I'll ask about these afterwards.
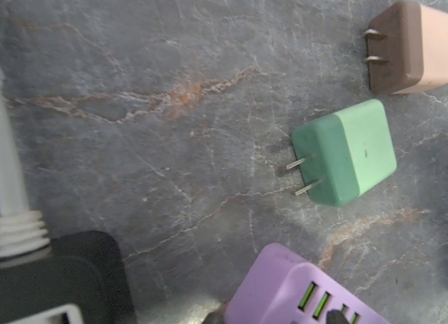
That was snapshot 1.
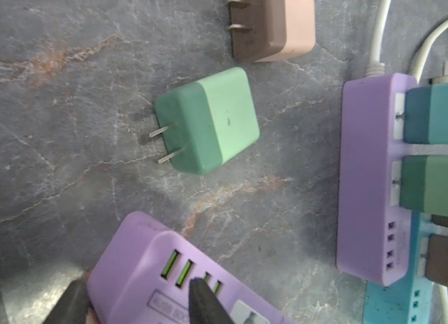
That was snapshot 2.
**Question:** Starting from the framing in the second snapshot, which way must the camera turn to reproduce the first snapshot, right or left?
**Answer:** left

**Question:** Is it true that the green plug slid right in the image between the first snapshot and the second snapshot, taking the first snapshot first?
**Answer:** no

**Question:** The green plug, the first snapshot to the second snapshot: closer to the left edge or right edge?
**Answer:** left edge

